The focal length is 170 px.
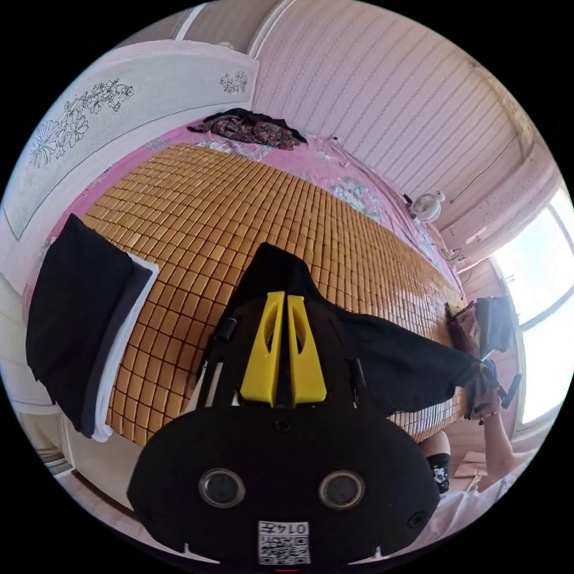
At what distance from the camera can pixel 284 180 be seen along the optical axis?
0.569m

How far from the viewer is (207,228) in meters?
0.359

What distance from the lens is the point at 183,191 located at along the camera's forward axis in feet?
1.235

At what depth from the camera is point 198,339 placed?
26.4 centimetres

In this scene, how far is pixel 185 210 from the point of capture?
35.6 centimetres

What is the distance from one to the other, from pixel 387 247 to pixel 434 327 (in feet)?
1.433

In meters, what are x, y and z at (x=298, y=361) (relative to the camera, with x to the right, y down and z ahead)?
(0.004, 0.031, 0.074)

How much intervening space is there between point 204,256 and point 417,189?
2.296 m

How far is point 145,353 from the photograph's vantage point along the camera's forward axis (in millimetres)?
216

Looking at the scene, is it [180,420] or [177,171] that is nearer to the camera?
[180,420]

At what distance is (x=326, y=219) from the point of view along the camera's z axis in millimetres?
549

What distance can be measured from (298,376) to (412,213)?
1583 mm

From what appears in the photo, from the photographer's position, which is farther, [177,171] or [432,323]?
[432,323]

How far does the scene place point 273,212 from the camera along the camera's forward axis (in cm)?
46.1

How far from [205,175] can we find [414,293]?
3.011 feet

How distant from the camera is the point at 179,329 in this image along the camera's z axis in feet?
0.843

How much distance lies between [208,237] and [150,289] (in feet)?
0.572

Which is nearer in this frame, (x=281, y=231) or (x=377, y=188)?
(x=281, y=231)

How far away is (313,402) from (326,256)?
0.443 metres

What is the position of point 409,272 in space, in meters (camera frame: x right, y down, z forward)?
(0.568, -0.097, 0.665)

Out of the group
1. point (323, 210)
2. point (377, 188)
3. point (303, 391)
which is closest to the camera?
point (303, 391)

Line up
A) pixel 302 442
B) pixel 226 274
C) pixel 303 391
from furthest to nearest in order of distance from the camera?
pixel 226 274 → pixel 303 391 → pixel 302 442

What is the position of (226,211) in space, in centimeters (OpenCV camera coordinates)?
(-16.6, -21.8, 40.1)
